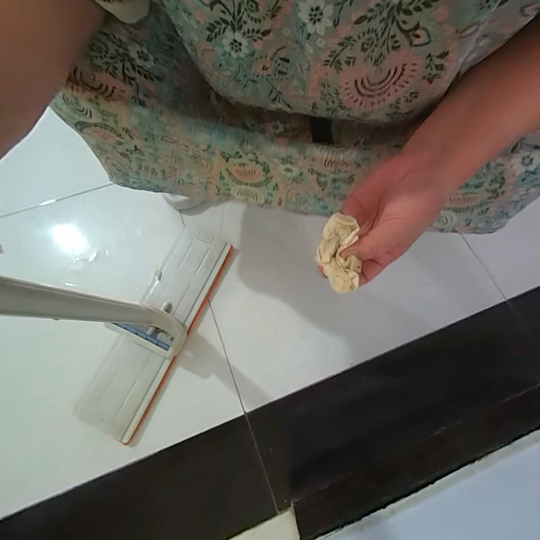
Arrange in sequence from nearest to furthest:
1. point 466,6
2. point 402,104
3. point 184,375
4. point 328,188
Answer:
point 466,6 → point 402,104 → point 328,188 → point 184,375

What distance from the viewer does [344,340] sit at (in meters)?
0.565

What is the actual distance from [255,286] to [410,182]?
42.7 centimetres

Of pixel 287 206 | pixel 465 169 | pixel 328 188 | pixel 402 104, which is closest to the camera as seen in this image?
pixel 465 169

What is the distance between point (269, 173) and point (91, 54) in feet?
0.694

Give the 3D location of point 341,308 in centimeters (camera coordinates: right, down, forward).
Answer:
(15.4, 8.3, 59.3)

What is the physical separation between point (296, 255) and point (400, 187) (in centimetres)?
41.7

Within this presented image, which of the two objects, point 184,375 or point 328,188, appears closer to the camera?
point 328,188

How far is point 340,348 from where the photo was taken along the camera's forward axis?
1.831ft

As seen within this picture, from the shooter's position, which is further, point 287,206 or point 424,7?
point 287,206

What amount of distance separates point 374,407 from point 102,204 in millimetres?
850

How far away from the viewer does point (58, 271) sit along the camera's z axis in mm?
595

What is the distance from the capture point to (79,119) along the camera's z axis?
1.000 feet

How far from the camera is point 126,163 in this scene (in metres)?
0.386

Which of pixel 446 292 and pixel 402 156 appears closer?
pixel 402 156

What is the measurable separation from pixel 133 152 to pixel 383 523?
0.576 m

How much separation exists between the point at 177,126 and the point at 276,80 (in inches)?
4.23

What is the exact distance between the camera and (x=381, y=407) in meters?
0.698

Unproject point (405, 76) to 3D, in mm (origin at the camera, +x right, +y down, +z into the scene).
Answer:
(114, -162, 232)

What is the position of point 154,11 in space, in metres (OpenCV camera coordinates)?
(-0.121, -0.269, 0.288)

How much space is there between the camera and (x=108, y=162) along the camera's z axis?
39.4 cm

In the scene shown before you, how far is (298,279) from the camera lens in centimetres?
62.1

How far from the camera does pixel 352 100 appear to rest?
24.6 centimetres
